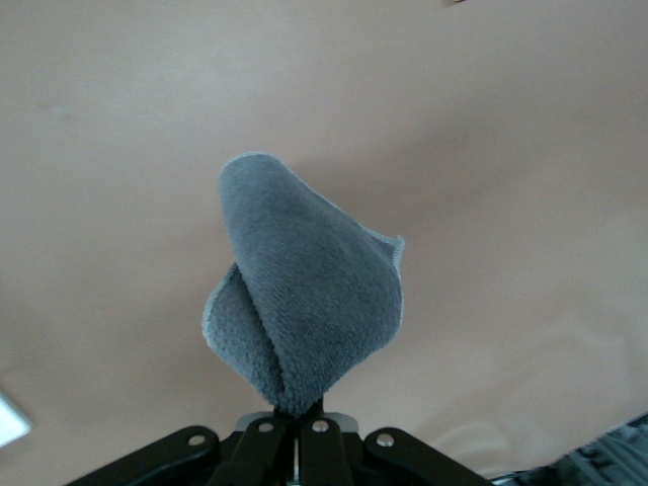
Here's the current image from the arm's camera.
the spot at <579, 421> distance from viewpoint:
79.4 centimeters
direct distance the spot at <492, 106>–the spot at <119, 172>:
51.4 centimeters
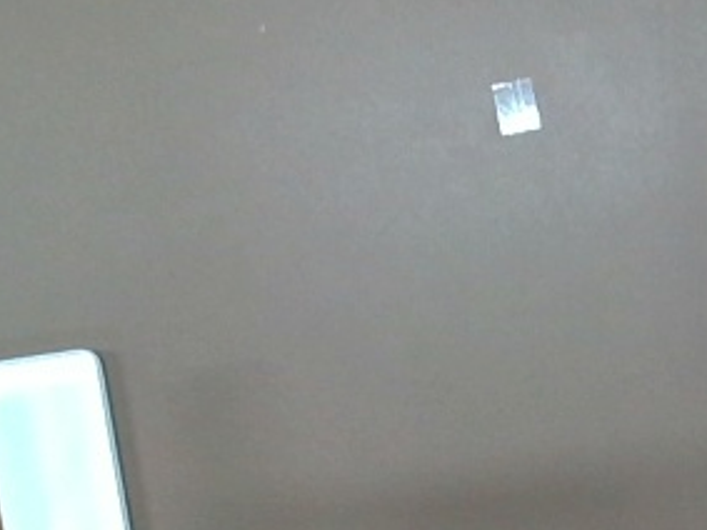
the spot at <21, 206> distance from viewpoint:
64.0 centimeters
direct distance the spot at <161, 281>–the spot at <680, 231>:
32.0 centimeters
